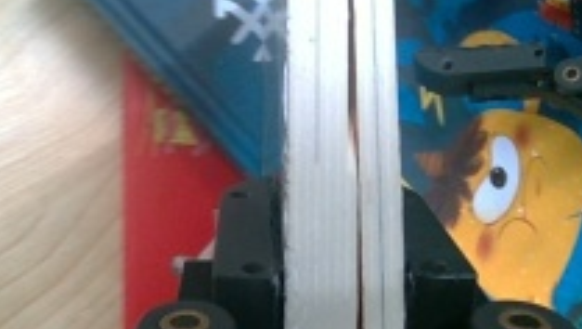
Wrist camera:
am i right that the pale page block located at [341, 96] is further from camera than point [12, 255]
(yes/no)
No
